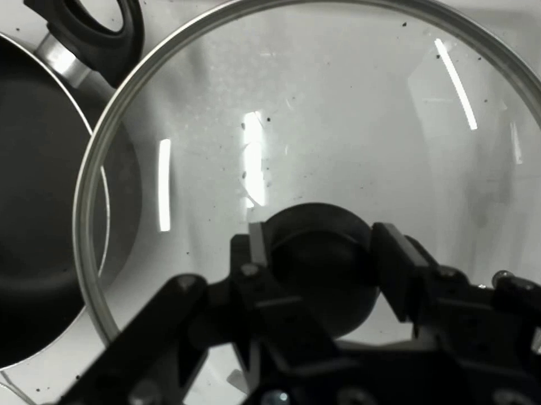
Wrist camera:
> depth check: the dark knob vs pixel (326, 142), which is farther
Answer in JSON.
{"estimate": "pixel (326, 142)"}
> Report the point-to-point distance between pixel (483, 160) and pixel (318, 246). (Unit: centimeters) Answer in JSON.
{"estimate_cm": 24.5}
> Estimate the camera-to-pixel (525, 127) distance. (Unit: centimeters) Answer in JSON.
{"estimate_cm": 33.6}
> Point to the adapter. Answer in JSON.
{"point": null}
